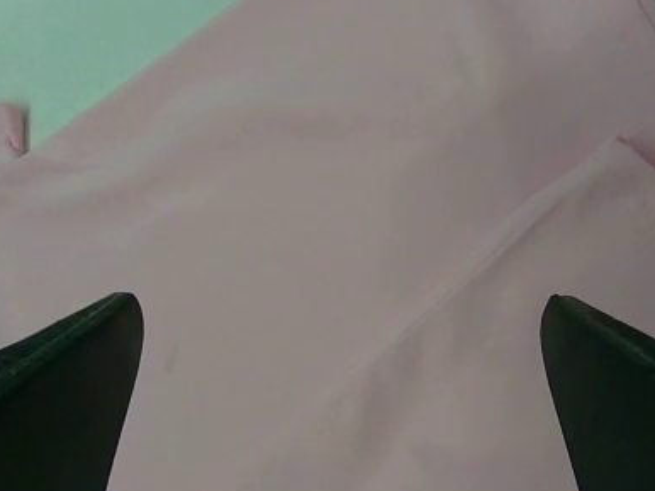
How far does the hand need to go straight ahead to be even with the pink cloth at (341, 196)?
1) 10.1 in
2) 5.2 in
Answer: 2
